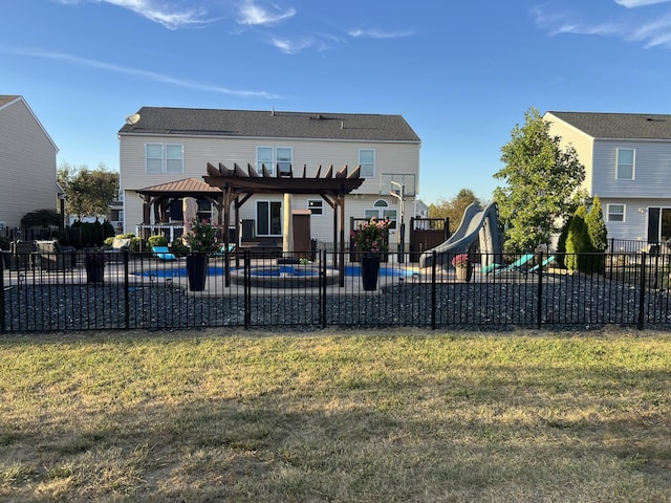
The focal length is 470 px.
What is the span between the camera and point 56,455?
10.4 ft

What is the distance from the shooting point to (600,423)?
3.74 m

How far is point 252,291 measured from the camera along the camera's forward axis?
10461mm

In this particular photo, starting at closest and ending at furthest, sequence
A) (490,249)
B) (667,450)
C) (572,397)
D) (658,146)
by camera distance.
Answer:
(667,450)
(572,397)
(490,249)
(658,146)

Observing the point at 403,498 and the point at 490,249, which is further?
the point at 490,249

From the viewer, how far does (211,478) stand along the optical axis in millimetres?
2893

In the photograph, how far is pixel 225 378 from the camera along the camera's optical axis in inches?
187

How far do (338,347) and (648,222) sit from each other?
85.4 feet

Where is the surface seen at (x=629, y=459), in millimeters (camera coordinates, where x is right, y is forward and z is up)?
(1967, 3160, -1392)

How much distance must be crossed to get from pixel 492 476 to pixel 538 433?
0.86 metres

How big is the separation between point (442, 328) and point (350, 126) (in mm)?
20940

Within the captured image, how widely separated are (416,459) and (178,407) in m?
2.07

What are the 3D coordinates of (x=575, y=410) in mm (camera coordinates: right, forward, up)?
(2023, 3990, -1341)

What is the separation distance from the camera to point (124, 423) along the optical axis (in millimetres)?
3658

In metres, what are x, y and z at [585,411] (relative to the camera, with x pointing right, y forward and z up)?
(2.10, 3.97, -1.34)

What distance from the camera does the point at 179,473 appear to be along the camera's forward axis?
2.95 meters

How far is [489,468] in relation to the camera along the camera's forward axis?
118 inches

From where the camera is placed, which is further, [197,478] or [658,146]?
[658,146]

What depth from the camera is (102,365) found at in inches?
204

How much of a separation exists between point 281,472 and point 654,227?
2894 centimetres

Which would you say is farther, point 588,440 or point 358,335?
point 358,335

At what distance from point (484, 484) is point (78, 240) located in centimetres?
2335

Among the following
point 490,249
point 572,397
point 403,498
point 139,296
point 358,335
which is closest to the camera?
point 403,498
